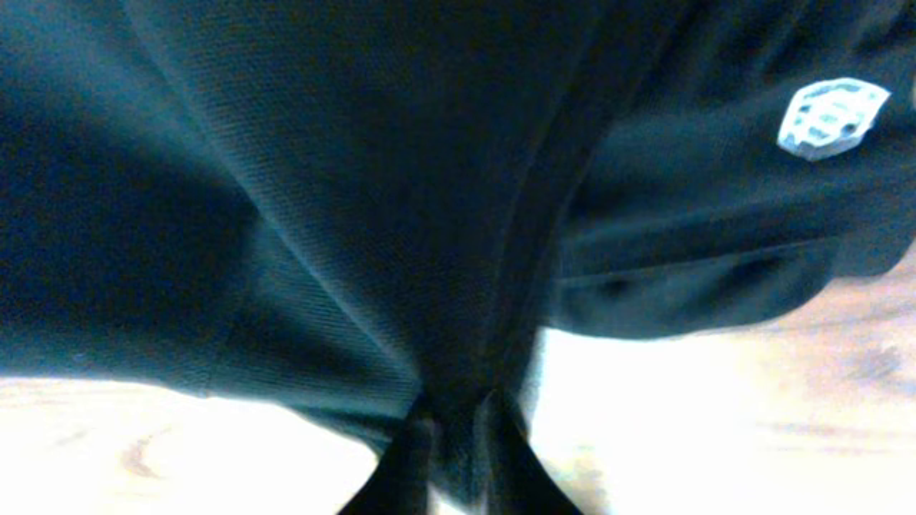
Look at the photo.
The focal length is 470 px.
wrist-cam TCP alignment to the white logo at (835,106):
Right by 11.0 centimeters, up by 5.5 centimeters.
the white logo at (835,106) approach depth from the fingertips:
6.7 centimeters.
